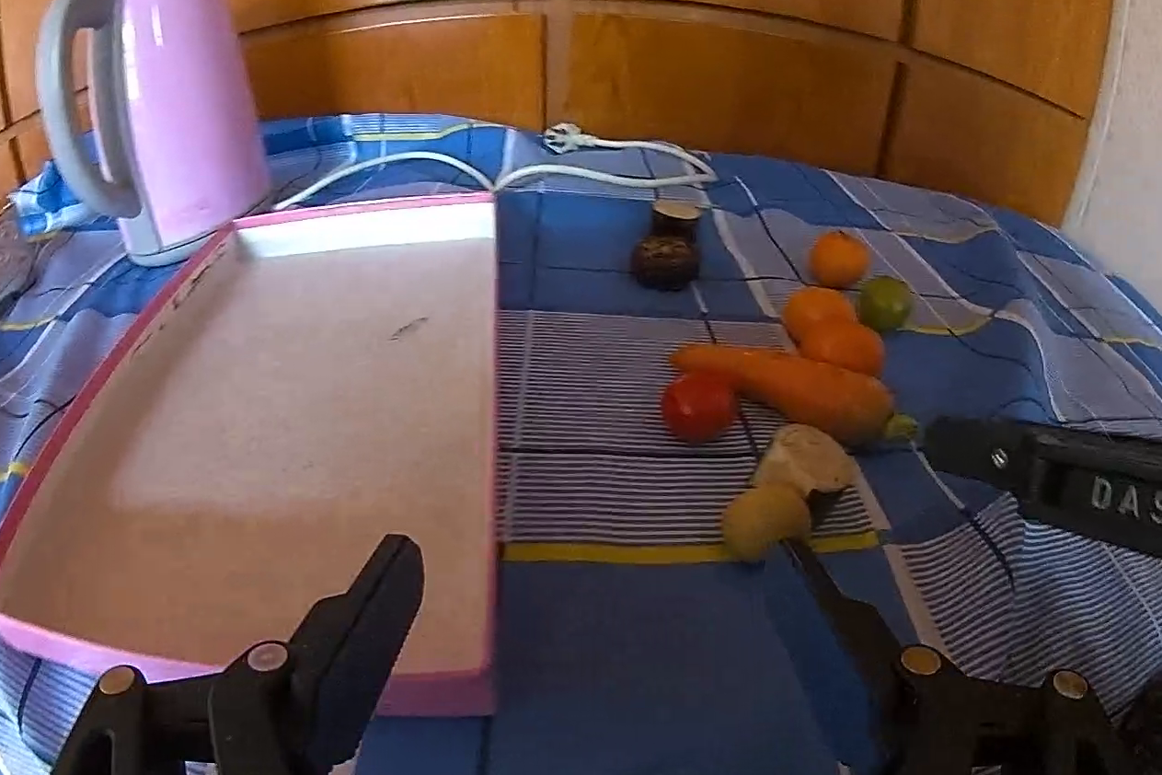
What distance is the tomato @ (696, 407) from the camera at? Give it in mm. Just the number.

212

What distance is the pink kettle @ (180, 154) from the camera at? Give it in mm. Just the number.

304

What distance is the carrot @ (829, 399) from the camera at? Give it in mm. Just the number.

218

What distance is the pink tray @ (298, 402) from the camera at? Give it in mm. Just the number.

221

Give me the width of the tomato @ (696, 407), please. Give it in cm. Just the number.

3.0

